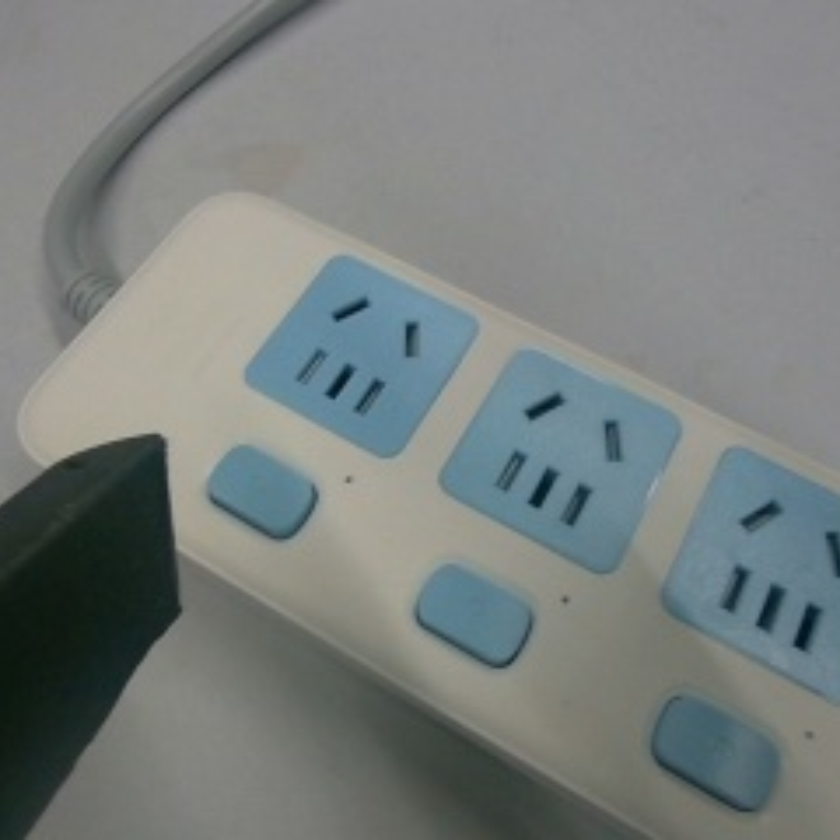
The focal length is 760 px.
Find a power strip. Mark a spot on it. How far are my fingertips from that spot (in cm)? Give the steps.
Where the fingertips would meet: at (507, 463), depth ≈ 11.2 cm
Power strip: at (495, 509), depth ≈ 13.1 cm
Forward = object depth − fingertip depth = 13.1 − 11.2 = 1.9 cm
Right of the fingertips ≈ -0.1 cm
Down from the fingertips ≈ 0.9 cm
Total distance = √(forward² + right² + down²) = √(1.9² + (-0.1)² + 0.9²) = 2.1 cm
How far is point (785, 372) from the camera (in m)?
0.18
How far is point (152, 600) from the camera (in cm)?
8.5
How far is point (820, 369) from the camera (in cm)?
17.6
